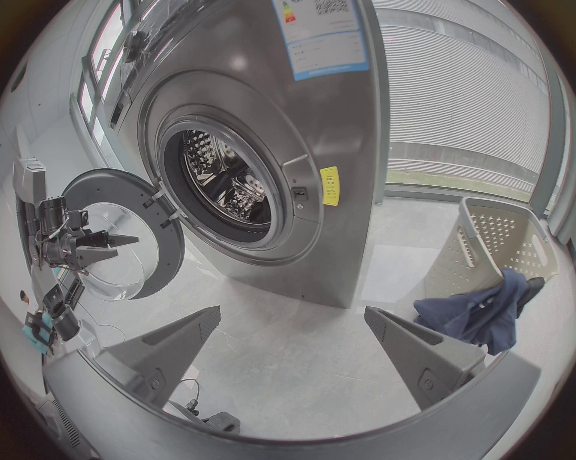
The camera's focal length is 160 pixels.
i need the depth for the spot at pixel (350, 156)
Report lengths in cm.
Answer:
~15.0 centimeters
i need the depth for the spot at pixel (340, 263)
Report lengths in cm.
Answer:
~29.7 centimeters
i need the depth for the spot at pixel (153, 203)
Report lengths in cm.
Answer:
~32.9 centimeters
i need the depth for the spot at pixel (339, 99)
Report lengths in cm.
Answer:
~11.3 centimeters
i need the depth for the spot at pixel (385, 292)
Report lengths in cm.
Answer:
~49.3 centimeters
